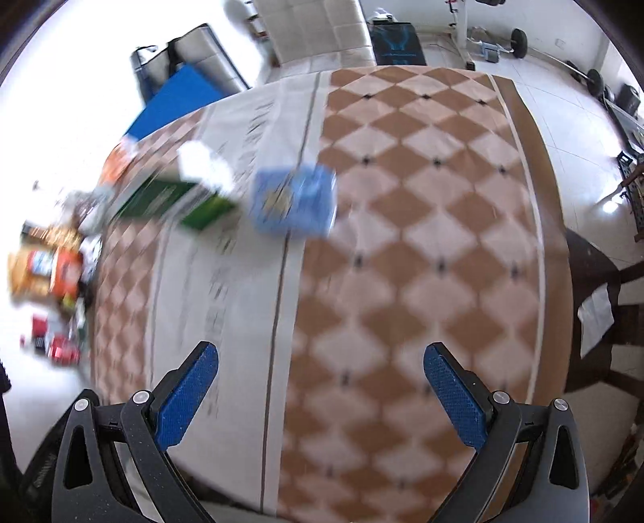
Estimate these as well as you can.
[request] distance from camera to the spot at pixel [192, 85]?
[reply] 0.667 m
[request] From the camera's point of view, is the spot at pixel [442, 150] more than 0.11 m away? Yes or no?
[reply] yes
[request] Length of the straight line joining the spot at pixel [170, 115] and the spot at pixel [409, 205]?
[reply] 0.961 m
[request] Need the farther of the spot at pixel [174, 212] and the spot at pixel [211, 227] from the camera.
[reply] the spot at pixel [211, 227]
[request] Looking at this photo, what's the depth of the spot at pixel [170, 115]?
[reply] 0.683 m
[request] What depth would a depth sensor at the camera report for the spot at pixel [413, 210]?
[reply] 0.246 m
